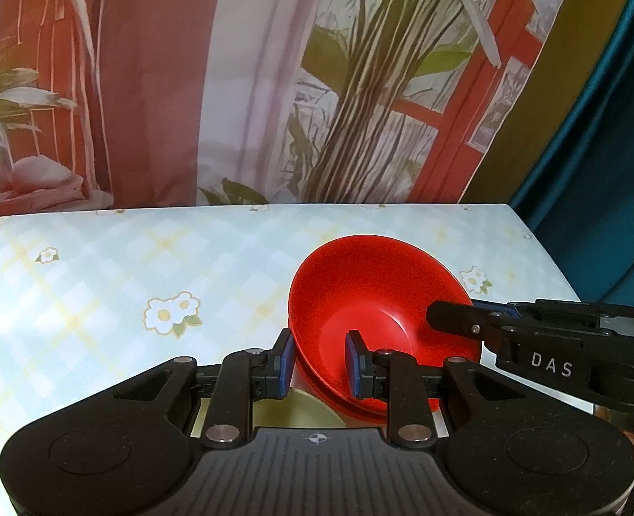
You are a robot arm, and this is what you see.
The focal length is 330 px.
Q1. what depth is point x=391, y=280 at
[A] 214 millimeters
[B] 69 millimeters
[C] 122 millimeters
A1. A

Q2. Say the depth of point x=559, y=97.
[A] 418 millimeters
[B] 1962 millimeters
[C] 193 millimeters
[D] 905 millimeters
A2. A

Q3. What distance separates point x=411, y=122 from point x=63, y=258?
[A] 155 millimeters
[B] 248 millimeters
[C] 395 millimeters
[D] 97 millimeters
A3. C

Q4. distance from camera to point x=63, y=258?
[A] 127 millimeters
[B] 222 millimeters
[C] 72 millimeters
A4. B

